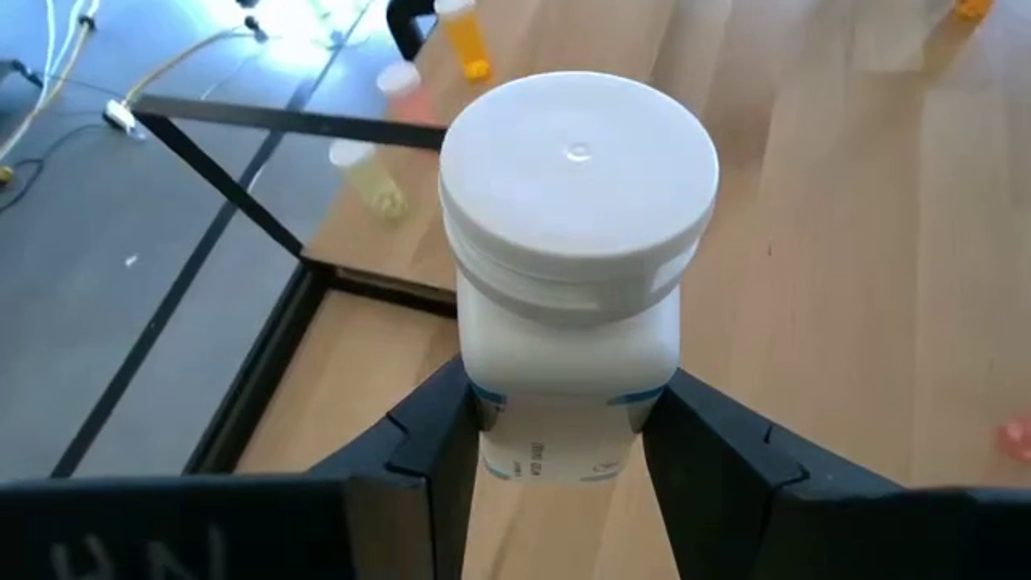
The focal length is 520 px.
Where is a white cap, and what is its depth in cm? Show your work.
Location: (398, 79)
Opposite edges: (379, 88), (417, 69)
Size in pixels = sqrt((417 - 379)**2 + (88 - 69)**2) = 42 px
Actual size ~ 2.8 cm
Depth = focal length * actual size / size in pixels = 520 * 2.8 / 42 = 34.7 cm
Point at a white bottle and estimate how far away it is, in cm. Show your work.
Location: (582, 168)
Opposite edges: (458, 277), (680, 277)
Size in pixels = 680 - 458 = 222 px
Actual size ~ 3.3 cm
Depth = focal length * actual size / size in pixels = 520 * 3.3 / 222 = 7.7 cm
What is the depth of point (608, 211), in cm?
6.8
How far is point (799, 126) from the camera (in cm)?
38.4
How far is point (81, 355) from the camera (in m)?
1.501
